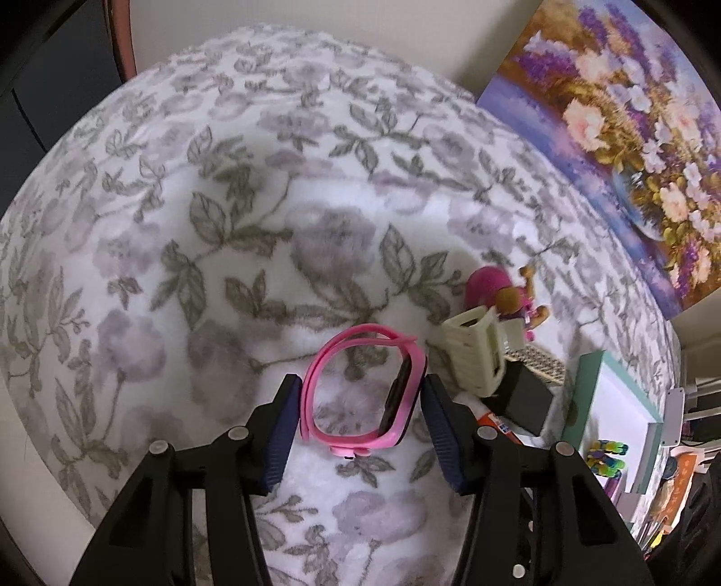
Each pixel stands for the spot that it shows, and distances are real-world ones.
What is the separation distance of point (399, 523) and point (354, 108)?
1.233 ft

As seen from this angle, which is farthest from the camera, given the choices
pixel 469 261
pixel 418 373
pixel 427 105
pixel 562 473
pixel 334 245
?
pixel 427 105

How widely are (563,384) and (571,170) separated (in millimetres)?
334

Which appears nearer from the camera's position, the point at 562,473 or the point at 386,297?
the point at 562,473

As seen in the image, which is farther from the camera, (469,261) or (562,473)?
(469,261)

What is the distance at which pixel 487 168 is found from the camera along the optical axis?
257 mm

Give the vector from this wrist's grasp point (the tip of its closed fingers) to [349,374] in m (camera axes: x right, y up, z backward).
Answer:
(-0.006, -0.006, -0.038)

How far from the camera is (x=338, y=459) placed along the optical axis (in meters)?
0.153

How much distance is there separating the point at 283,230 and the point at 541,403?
0.226 meters

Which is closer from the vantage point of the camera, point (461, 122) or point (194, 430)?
point (194, 430)

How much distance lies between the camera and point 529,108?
0.267 metres

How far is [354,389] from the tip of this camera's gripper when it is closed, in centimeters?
3.9

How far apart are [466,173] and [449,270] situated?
122 mm

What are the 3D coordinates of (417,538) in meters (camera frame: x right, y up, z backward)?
(0.041, -0.162, -0.144)

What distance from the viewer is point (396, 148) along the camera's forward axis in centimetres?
23.3

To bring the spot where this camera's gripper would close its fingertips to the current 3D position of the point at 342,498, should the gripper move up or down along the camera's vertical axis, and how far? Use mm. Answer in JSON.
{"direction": "down", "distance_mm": 84}

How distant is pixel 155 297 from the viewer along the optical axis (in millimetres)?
153

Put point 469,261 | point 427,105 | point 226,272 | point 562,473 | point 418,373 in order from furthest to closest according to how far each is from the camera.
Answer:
point 427,105 > point 469,261 > point 226,272 > point 418,373 > point 562,473

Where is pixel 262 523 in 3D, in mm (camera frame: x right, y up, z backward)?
(-62, -136, -130)

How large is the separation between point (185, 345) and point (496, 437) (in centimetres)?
17.3

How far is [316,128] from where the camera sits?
8.76 inches

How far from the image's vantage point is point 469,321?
0.166 metres

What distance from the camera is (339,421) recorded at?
0.524 ft

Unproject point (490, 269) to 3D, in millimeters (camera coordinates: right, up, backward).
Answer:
(92, 28, -178)

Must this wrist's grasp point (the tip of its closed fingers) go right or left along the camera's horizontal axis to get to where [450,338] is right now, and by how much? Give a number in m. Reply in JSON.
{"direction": "right", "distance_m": 0.057}

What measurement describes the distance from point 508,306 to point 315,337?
0.129 metres

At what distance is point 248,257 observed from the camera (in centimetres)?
17.5
